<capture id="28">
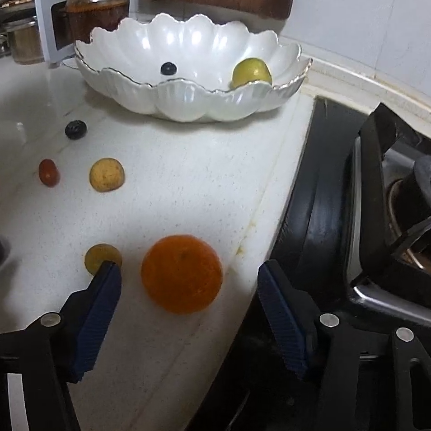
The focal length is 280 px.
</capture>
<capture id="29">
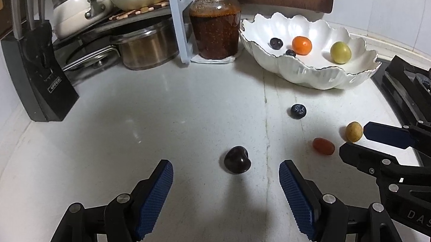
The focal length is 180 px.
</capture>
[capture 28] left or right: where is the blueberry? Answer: left
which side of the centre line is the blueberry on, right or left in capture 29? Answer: right
